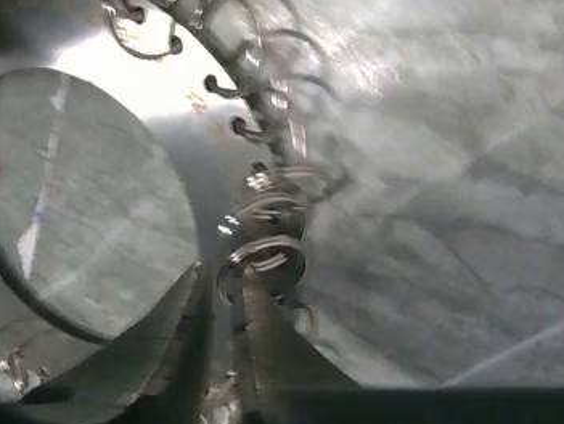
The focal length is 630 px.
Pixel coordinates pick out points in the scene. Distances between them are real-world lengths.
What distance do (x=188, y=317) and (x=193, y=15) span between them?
0.070 metres

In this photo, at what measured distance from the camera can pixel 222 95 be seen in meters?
0.143

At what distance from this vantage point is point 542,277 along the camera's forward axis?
5.23 inches

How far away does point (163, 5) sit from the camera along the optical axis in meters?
0.142

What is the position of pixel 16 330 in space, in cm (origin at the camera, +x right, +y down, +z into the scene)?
(-8.9, 4.0, 20.8)

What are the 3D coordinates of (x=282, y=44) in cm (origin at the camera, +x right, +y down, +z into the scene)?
(0.0, -3.6, 13.5)

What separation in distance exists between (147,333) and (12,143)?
10.8 centimetres

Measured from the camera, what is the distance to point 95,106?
0.163 m

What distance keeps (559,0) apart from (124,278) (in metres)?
0.132

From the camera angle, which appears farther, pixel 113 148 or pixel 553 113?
pixel 113 148

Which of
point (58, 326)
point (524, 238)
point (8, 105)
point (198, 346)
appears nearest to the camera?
point (198, 346)

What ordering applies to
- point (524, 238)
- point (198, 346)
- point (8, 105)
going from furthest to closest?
point (8, 105), point (524, 238), point (198, 346)

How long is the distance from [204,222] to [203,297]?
0.038 meters

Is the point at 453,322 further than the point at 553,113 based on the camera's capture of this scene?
Yes

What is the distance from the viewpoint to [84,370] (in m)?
0.086

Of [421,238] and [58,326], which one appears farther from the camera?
[58,326]

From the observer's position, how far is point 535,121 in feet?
0.397

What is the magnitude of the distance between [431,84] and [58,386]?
8.9cm

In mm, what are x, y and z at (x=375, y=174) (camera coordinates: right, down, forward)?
(20, -8, 139)

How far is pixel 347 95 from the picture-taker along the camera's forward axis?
0.134 meters

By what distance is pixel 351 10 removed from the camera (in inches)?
4.98

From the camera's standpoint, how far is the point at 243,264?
15.6cm

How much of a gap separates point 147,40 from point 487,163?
0.080 m
